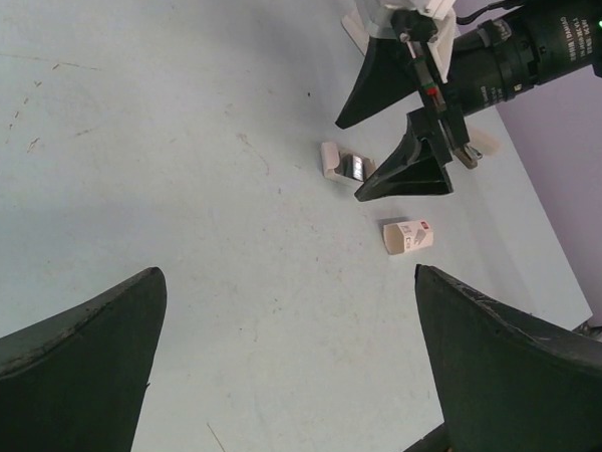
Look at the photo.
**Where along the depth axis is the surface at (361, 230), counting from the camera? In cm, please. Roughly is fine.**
40

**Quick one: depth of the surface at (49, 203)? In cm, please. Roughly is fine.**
23

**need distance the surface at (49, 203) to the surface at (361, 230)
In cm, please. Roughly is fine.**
26

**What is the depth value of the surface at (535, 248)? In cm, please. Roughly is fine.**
65

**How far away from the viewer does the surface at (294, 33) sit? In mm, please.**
456

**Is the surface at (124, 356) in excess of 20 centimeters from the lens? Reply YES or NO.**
NO

